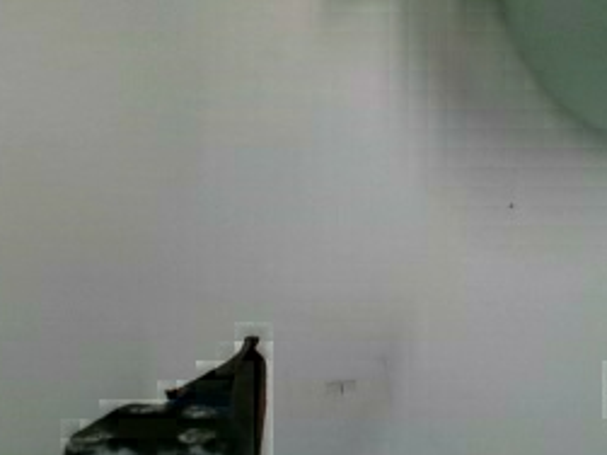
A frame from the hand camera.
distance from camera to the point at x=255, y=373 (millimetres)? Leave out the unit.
144
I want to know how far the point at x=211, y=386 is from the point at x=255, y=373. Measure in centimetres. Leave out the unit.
1.2
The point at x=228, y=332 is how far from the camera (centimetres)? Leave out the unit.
23.4
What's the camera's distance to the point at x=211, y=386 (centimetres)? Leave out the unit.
13.5
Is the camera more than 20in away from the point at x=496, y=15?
no
